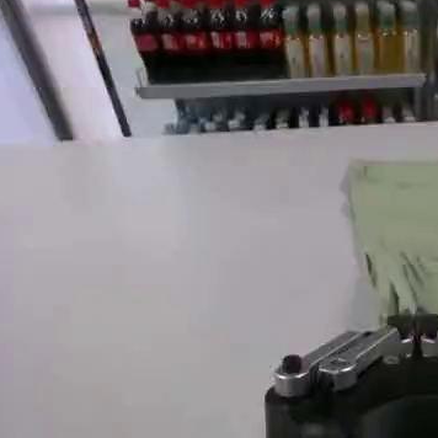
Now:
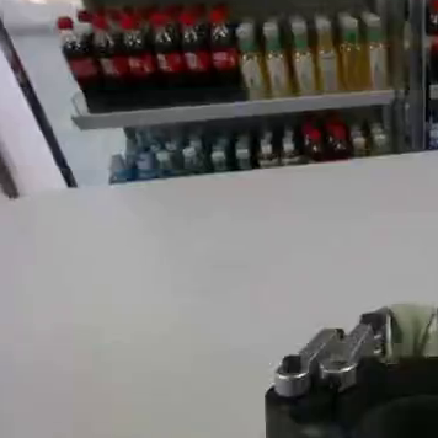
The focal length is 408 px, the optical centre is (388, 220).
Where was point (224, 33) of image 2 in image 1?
[272, 15]
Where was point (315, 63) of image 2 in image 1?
[353, 45]
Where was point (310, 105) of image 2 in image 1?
[346, 84]
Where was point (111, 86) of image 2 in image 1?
[169, 60]
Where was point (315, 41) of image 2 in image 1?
[354, 24]
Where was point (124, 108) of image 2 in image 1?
[180, 81]
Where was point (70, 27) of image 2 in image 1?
[138, 6]
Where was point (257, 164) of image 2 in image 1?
hidden
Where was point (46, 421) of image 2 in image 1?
[151, 277]
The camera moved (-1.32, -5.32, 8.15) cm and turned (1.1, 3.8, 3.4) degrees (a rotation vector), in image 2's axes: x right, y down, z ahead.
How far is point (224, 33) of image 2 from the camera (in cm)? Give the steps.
Match in image 1: (272, 15)
Lens distortion: small
With the camera's turn undone = (272, 15) rotated by (-1.1, -3.8, -3.4) degrees = (231, 28)
Shift in x = 231 - 224 = 7 px, too small to triangulate
Depth ≈ 108.6 cm
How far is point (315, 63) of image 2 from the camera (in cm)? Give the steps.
Match in image 1: (353, 45)
Lens distortion: small
With the camera's turn undone = (353, 45) rotated by (-1.1, -3.8, -3.4) degrees = (316, 56)
Shift in y = 56 - 63 = -7 px, too small to triangulate
Depth ≈ 116.8 cm
